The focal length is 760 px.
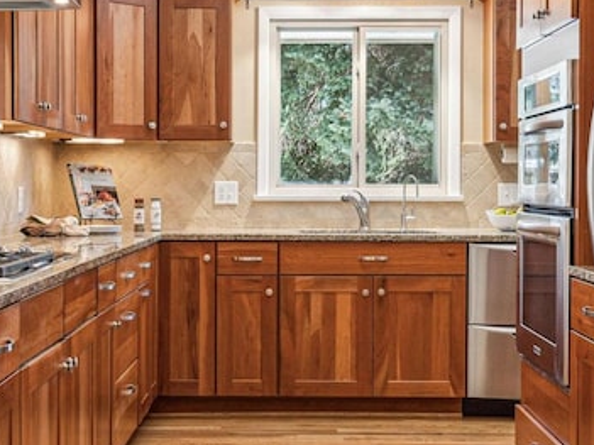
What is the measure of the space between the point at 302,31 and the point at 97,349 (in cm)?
267

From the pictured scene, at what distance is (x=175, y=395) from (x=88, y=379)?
149cm

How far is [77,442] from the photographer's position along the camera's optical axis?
228cm

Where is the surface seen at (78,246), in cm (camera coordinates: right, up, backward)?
(-86, -9, -295)

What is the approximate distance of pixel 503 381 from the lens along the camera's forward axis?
3.88 m

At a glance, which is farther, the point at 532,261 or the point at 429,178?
the point at 429,178

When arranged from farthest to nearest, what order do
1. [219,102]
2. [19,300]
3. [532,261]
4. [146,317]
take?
[219,102]
[146,317]
[532,261]
[19,300]

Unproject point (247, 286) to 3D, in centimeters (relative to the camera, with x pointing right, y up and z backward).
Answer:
(-25, -33, -387)

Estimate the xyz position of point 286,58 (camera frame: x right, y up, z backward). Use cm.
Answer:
(-6, 100, -459)

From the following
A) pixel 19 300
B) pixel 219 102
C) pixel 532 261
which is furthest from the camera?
pixel 219 102

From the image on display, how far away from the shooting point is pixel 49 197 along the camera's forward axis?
4.38 m

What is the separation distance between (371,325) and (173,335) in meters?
1.01

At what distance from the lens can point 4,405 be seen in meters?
1.65

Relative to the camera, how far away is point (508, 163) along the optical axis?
177 inches

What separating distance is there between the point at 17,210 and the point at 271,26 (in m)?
1.83

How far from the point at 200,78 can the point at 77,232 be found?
1.23m

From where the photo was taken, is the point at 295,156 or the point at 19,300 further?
the point at 295,156

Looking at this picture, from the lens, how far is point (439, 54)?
457 centimetres

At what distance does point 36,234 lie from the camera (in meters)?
3.34

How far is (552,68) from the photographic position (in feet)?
8.60

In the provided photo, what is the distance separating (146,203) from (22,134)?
3.12ft

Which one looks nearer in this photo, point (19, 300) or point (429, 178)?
point (19, 300)

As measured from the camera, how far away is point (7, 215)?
3619mm
